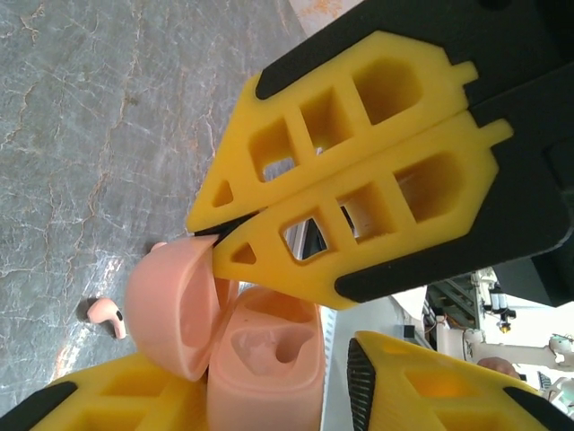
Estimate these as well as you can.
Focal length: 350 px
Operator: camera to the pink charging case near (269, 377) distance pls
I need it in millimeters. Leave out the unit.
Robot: 58
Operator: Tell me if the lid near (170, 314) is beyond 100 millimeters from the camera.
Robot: no
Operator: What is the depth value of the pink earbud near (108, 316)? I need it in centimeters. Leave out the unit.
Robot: 21.8
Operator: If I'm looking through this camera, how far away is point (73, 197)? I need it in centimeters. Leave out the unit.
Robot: 21.9
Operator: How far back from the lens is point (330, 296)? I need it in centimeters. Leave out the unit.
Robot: 6.7
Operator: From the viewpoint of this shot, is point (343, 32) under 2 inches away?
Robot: no
